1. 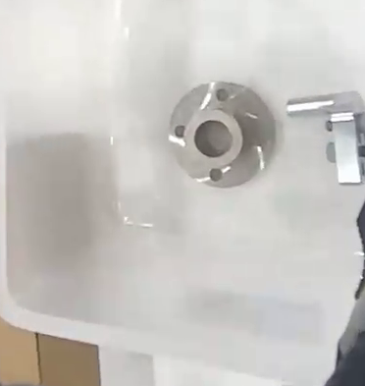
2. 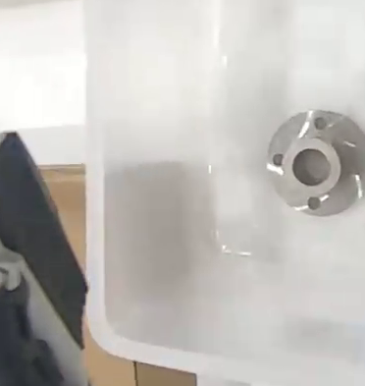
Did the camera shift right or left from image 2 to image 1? right
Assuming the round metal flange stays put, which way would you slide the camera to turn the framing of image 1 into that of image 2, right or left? left
